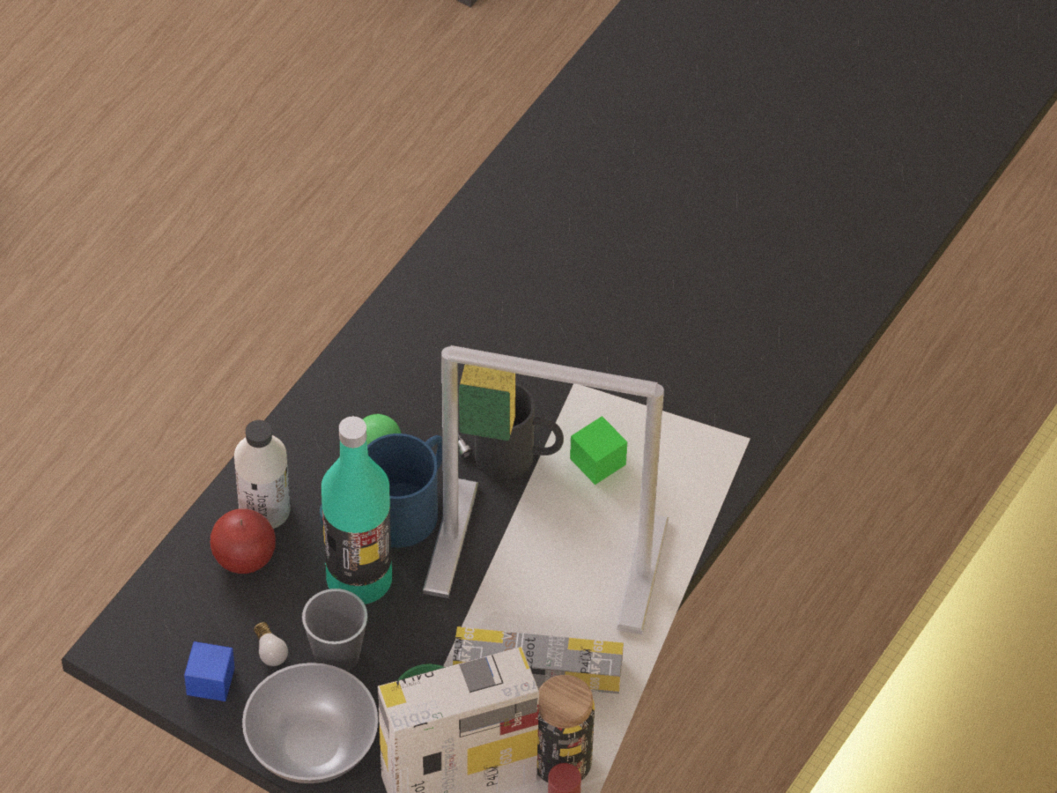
Input: what depth is the surface at column 487, row 643 at
Output: 423 cm
Input: Work out how far the bolt at pixel column 463, row 448 is from the jar at pixel column 565, row 725.
Output: 48 cm
Input: Depth reading at the bottle at pixel column 357, row 518?
Output: 416 cm
